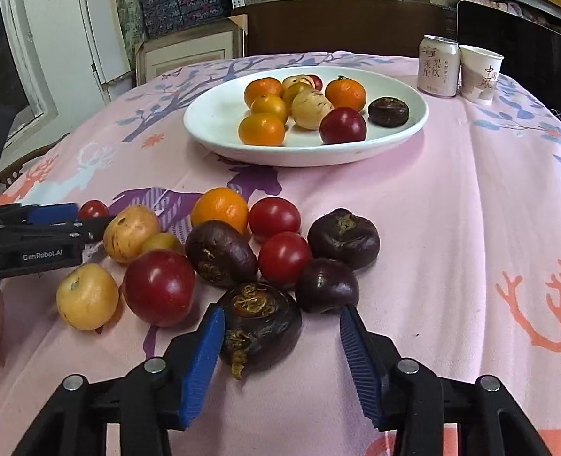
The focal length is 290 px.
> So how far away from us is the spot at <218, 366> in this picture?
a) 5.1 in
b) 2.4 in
a) 5.1 in
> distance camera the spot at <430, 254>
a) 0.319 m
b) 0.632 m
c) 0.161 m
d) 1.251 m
c) 0.161 m
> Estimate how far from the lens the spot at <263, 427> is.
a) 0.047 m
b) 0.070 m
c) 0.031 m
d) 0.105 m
d) 0.105 m
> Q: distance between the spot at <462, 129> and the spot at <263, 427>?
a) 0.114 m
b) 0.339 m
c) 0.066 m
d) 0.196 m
b) 0.339 m
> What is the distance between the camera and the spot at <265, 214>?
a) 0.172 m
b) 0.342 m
a) 0.172 m
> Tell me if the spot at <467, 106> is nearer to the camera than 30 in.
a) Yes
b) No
a) Yes
